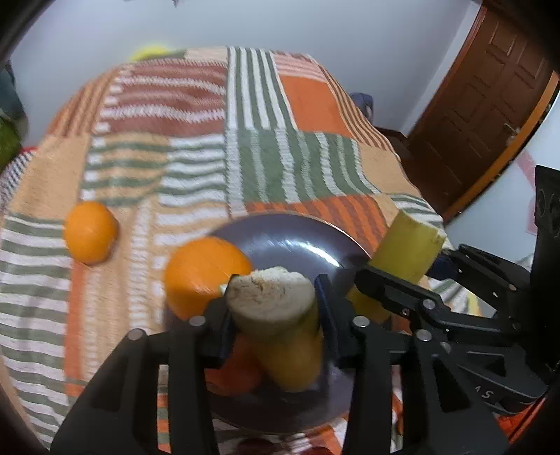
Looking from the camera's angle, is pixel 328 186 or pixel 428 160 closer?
pixel 328 186

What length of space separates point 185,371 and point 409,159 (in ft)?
7.110

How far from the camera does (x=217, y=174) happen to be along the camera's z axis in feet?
0.795

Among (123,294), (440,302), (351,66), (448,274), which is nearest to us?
(440,302)

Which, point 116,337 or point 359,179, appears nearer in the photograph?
point 116,337

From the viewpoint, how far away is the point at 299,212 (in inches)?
9.54

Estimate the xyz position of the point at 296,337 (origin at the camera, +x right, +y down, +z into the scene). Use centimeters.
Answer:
(0.7, 4.7, 8.2)

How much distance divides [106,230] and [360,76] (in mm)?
1605

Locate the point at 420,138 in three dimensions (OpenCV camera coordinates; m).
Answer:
(1.327, -0.829, 1.596)

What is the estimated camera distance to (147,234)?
179 mm

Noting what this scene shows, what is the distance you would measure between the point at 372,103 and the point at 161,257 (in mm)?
1414

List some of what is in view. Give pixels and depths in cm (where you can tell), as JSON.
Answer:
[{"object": "brown door", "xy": [490, 105]}, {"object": "small orange", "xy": [91, 231]}, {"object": "dark purple plate", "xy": [301, 242], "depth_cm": 19.8}, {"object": "red fruit", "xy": [235, 371], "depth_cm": 10.7}, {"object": "large orange", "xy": [203, 273], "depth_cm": 12.4}]

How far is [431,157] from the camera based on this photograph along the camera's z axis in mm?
1541

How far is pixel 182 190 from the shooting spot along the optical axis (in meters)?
0.220

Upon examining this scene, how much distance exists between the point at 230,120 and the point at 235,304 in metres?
0.277

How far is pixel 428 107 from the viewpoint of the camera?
4.626 feet

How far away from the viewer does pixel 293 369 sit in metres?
0.089

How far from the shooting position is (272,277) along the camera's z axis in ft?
0.288
